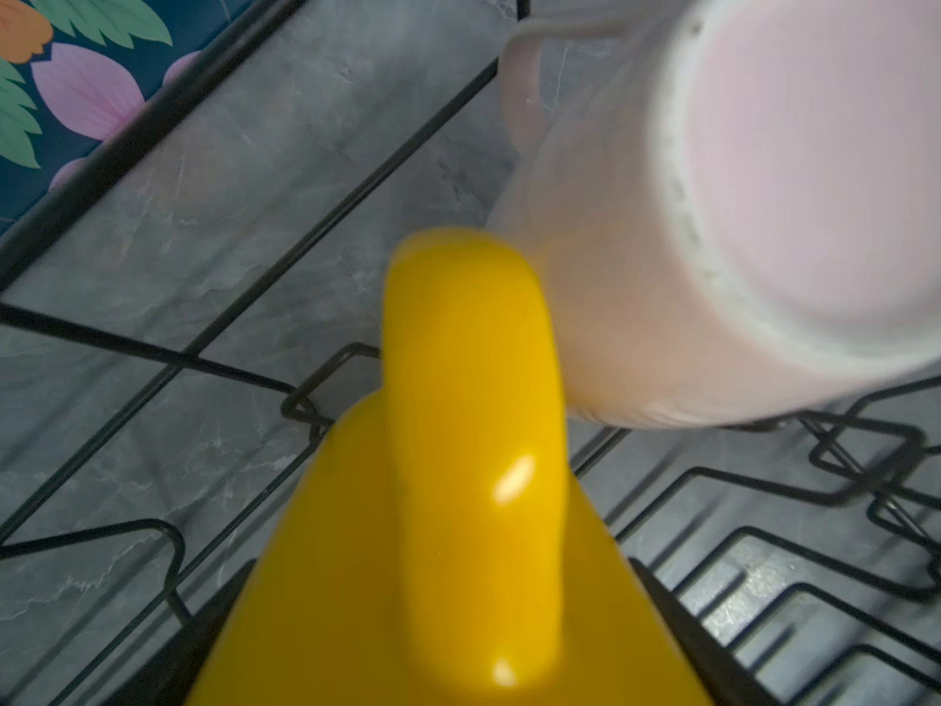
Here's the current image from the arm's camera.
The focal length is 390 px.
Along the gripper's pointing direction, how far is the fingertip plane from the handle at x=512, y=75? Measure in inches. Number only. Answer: 3.5
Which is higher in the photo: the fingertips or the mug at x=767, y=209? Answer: The mug at x=767, y=209
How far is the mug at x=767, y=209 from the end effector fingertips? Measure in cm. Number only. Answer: 9.1
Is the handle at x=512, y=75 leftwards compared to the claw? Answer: No
